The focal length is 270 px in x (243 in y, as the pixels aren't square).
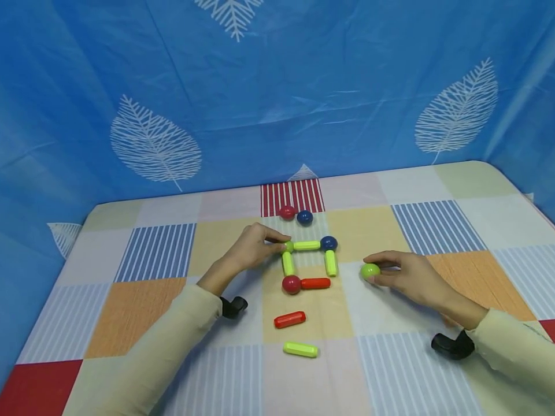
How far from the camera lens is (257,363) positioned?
0.416 m

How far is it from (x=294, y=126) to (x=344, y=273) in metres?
0.335

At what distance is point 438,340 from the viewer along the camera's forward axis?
38.0cm

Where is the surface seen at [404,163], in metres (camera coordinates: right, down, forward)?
(0.316, -0.123, 0.666)

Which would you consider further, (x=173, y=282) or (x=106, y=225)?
(x=106, y=225)

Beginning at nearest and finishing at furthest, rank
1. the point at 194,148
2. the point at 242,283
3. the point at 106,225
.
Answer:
1. the point at 242,283
2. the point at 194,148
3. the point at 106,225

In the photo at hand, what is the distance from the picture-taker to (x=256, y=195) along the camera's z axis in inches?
25.78

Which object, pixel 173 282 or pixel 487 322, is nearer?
pixel 487 322

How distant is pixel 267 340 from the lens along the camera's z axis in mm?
436

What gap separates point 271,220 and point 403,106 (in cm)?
37.8

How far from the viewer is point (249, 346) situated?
43.3cm

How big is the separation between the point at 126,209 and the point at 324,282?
1.610 feet

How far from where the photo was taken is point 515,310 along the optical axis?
42.8cm

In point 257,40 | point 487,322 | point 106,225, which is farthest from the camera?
point 106,225

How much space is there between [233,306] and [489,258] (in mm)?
473

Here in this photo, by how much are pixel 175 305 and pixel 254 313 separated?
0.149 m

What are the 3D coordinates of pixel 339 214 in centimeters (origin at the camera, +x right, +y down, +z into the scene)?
(14.7, 1.8, 64.0)

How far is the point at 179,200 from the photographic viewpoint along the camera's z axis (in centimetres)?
66.0

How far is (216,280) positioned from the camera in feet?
1.279

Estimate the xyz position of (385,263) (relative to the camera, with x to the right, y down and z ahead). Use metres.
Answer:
(0.192, 0.110, 0.475)

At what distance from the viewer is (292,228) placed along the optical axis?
58.3cm

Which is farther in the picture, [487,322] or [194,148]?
[194,148]

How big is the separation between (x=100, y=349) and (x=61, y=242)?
0.855 feet
